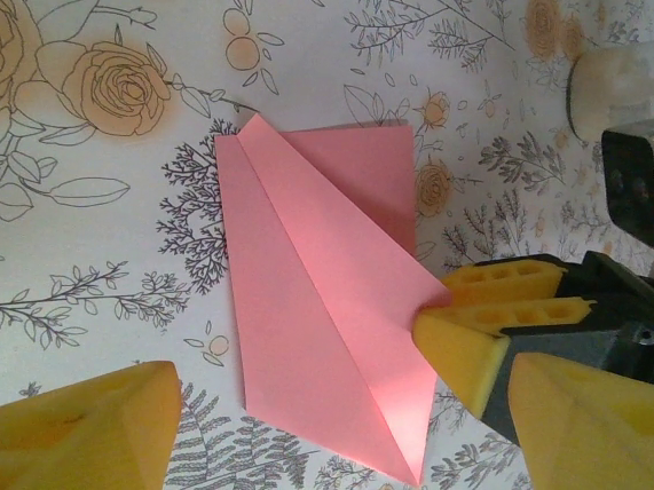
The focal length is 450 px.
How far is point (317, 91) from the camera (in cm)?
17.4
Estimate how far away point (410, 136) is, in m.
0.209
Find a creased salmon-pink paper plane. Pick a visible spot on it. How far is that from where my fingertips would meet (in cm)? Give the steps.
Where the fingertips would meet: pixel (344, 379), depth ≈ 9.4 cm
Creased salmon-pink paper plane: pixel (330, 289), depth ≈ 18.1 cm
Forward = object depth − fingertip depth = 18.1 − 9.4 = 8.7 cm
Right of the fingertips ≈ -0.4 cm
Down from the fingertips ≈ -0.5 cm
Straight-line distance = √(forward² + right² + down²) = √(8.7² + (-0.4)² + (-0.5)²) = 8.7 cm
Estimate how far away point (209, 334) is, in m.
0.156
